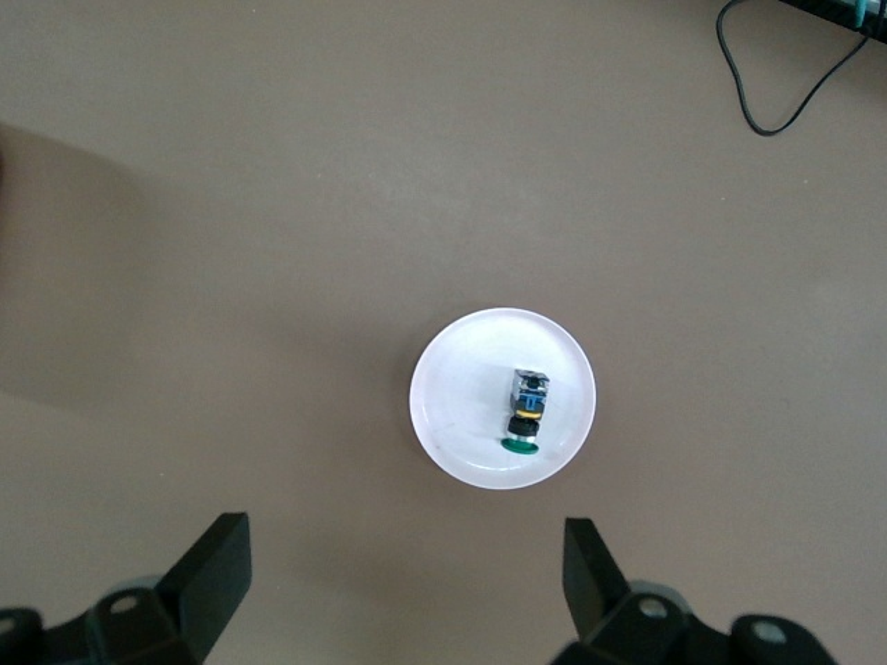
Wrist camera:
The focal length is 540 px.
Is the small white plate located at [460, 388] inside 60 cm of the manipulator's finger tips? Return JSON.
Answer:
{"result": true}
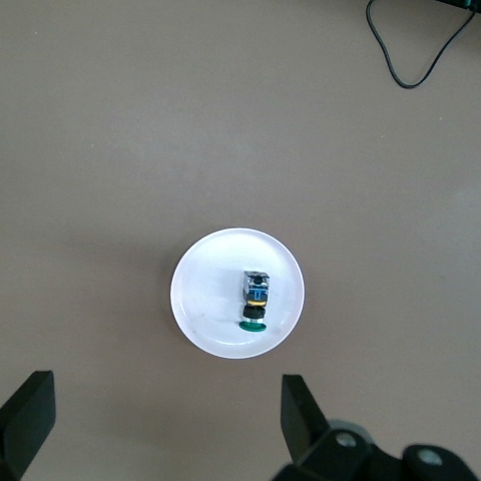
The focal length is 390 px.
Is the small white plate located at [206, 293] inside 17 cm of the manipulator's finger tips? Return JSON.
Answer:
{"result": false}
